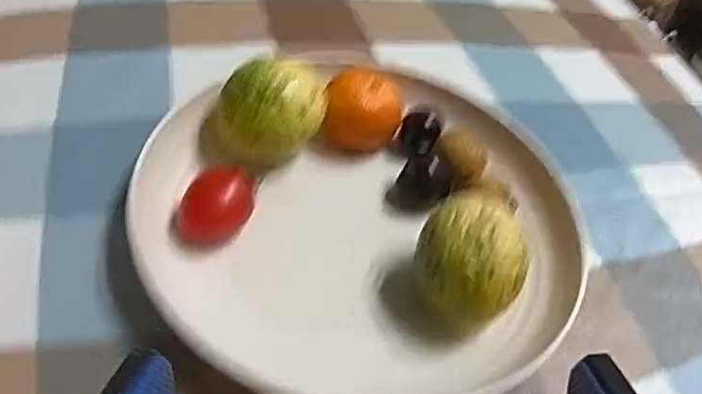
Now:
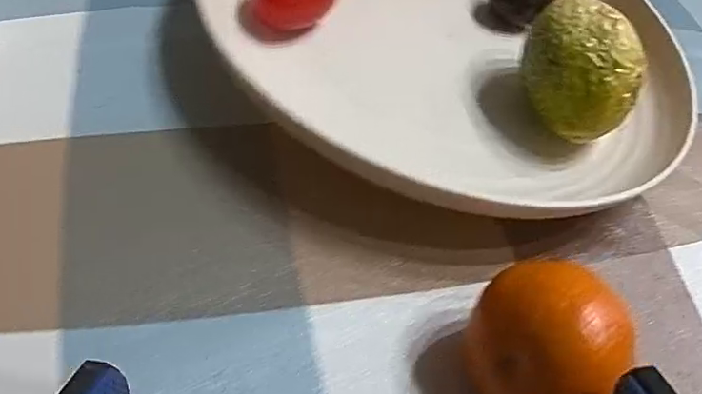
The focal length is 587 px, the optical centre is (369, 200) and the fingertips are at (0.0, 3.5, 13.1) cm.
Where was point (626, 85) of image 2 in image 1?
[502, 288]
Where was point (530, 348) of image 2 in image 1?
out of view
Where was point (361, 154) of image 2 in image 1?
[262, 376]
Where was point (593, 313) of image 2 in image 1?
out of view
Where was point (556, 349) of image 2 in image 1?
out of view
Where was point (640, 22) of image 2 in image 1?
[542, 187]
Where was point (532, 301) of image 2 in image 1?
out of view
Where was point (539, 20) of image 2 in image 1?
[431, 221]
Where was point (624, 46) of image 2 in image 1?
[500, 252]
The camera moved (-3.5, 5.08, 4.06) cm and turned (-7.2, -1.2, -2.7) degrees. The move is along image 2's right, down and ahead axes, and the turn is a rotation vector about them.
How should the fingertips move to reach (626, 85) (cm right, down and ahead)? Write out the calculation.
In image 1: (502, 288)
Lens distortion: too large to triangulate
Estimated depth ≈ 20.1 cm
Right of the camera ≈ 9.6 cm
Down from the camera ≈ -4.3 cm
Offset = (right, down, depth) − fingertips = (9.6, -4.3, 20.1) − (0.0, 3.5, 13.1) = (9.6, -7.8, 7.0) cm
Would closing now pinch that exact spot? no
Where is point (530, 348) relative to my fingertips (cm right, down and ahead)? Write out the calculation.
In image 1: out of view, so can't triangulate
Estimated depth ≈ 14.1 cm
Right of the camera ≈ 4.1 cm
Down from the camera ≈ 3.8 cm
Offset = (right, down, depth) − fingertips = (4.1, 3.8, 14.1) − (0.0, 3.5, 13.1) = (4.1, 0.3, 1.0) cm
Would closing now pinch that exact spot? maybe
